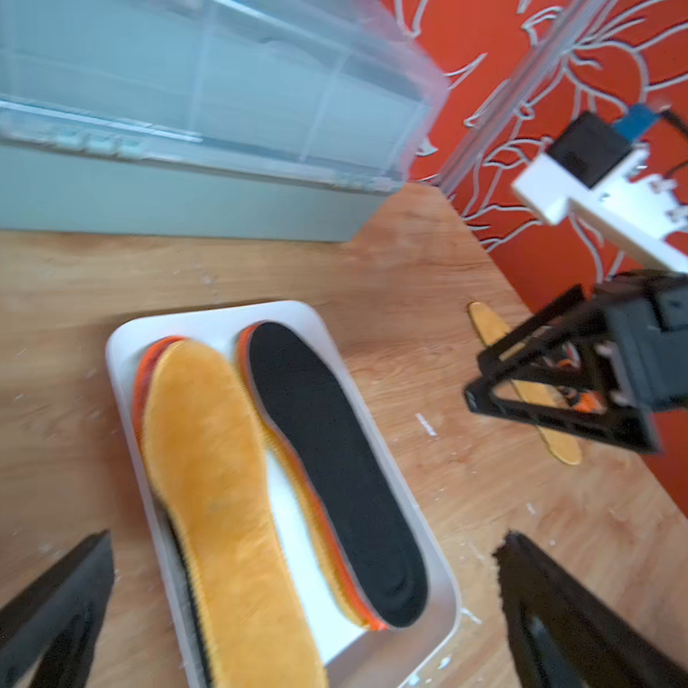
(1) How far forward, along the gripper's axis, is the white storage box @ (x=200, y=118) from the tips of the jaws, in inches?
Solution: 10.4 in.
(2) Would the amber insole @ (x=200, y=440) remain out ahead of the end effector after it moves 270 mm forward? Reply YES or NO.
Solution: NO.
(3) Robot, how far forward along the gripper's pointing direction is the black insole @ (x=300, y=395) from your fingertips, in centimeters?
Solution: 20.1 cm.
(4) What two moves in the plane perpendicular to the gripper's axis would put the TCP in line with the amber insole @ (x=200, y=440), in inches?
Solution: Left by 2.6 in, down by 3.4 in.
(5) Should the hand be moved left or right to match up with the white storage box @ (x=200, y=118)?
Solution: Left.
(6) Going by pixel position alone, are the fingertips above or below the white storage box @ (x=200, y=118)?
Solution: Below.
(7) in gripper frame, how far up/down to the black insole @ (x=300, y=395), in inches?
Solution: Down by 3.9 in.
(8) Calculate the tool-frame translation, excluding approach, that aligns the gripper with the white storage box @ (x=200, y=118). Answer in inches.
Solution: Left by 2.9 in, up by 3.6 in.
